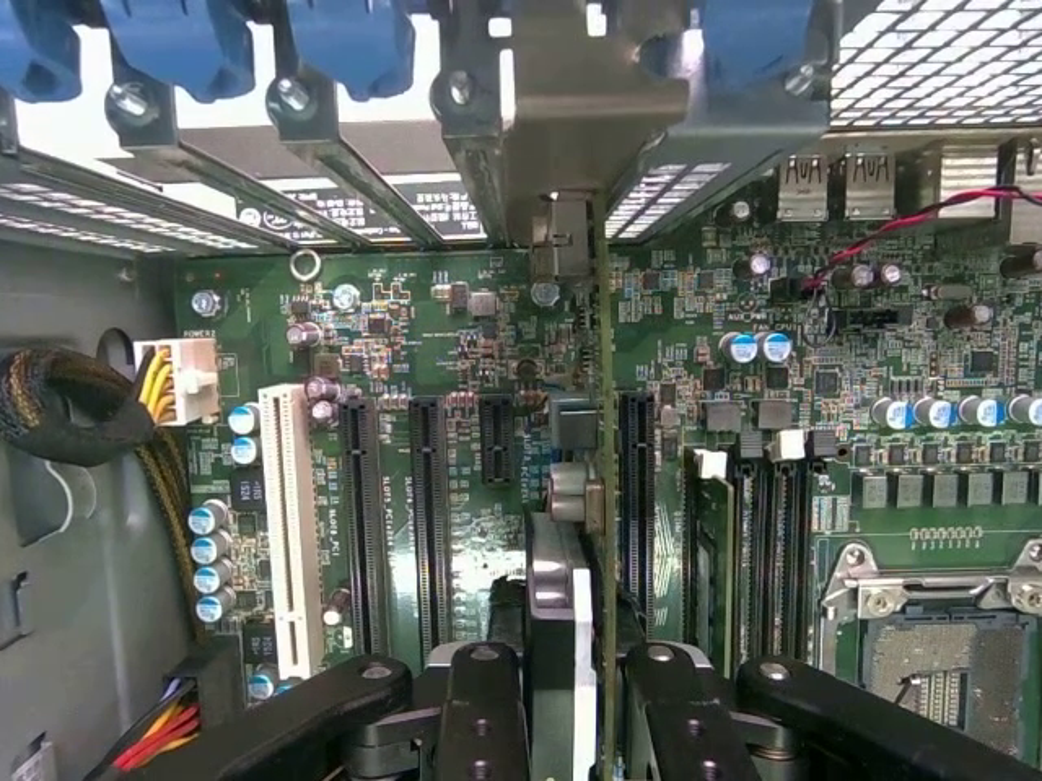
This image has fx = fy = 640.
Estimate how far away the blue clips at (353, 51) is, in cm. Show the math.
Real size ≈ 1.3 cm
Endpoints: (295, 51), (414, 51)
Size in the image = 414 - 295 = 119 px
Distance = focal length × real size / size in the image = 640 × 1.3 / 119 = 7.0 cm
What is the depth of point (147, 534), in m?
0.18
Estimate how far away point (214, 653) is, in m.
0.19
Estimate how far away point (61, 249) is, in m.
0.15
